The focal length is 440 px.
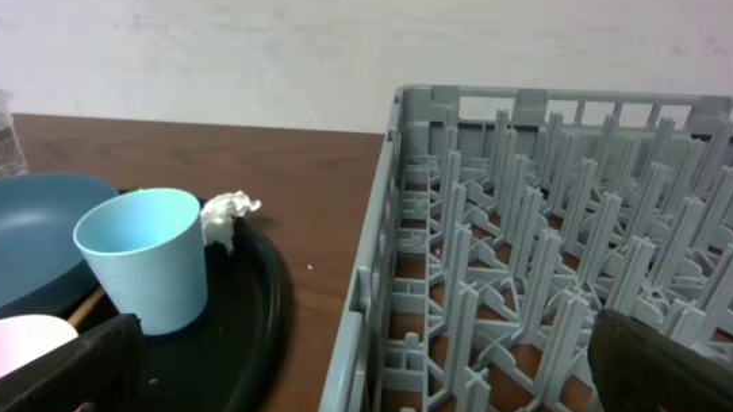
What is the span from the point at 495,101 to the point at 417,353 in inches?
12.78

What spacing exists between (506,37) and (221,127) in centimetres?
41.4

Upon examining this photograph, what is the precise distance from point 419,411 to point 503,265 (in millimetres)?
148

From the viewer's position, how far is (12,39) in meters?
0.64

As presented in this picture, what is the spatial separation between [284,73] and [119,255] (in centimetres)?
40.5

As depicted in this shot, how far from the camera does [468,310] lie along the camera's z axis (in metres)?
0.23

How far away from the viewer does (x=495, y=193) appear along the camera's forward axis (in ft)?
1.47

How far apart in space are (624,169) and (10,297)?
1.781 feet

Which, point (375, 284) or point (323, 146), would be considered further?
point (323, 146)

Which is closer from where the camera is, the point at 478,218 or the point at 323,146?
the point at 478,218

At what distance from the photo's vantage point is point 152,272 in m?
0.27

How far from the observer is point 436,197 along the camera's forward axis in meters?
0.45

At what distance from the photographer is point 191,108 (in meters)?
0.65

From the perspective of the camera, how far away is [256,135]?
2.036ft

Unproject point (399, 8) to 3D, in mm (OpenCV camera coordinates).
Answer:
(41, -245, 535)

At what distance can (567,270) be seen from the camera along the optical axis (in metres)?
0.35

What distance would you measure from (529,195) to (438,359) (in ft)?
0.43

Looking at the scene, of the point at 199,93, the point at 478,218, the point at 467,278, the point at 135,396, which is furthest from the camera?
the point at 199,93

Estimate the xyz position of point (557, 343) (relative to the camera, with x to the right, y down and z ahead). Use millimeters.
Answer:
(102, 74, 236)

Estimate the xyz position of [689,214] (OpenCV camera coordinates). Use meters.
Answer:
(0.228, 0.006, 0.308)

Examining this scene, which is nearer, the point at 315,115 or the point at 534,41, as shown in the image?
the point at 534,41

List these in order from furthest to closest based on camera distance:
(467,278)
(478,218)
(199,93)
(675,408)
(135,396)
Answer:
1. (199,93)
2. (478,218)
3. (467,278)
4. (135,396)
5. (675,408)

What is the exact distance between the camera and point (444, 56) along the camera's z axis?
0.56 m
